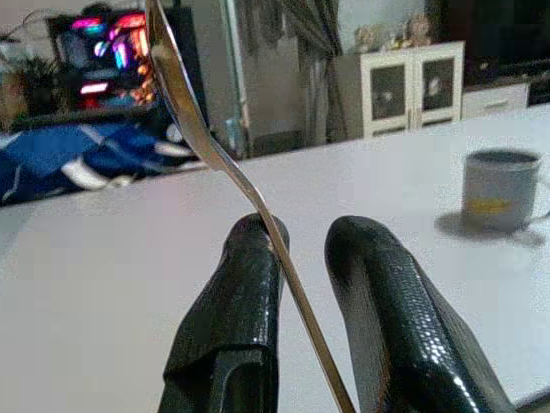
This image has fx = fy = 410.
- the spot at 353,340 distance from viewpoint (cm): 8
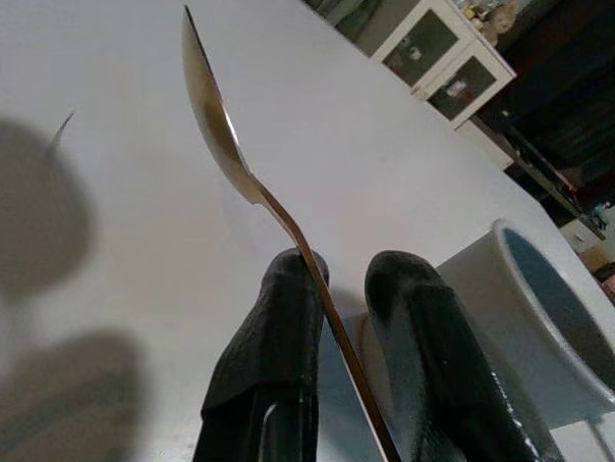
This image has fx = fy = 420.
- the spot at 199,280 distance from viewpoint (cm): 15
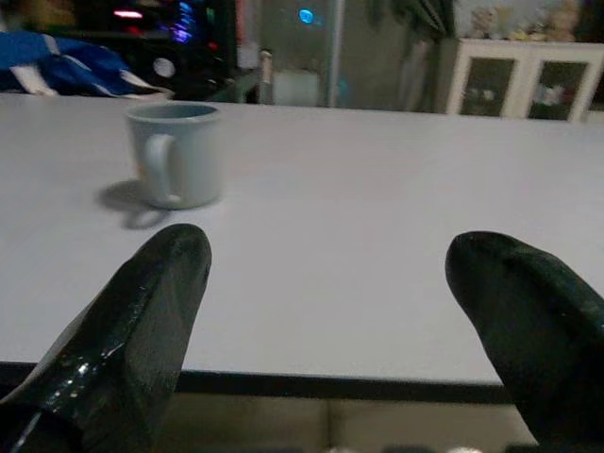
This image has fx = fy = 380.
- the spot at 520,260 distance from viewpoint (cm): 8
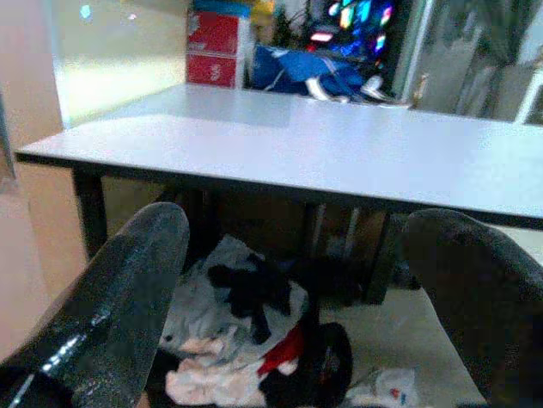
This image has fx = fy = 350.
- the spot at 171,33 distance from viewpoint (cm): 93
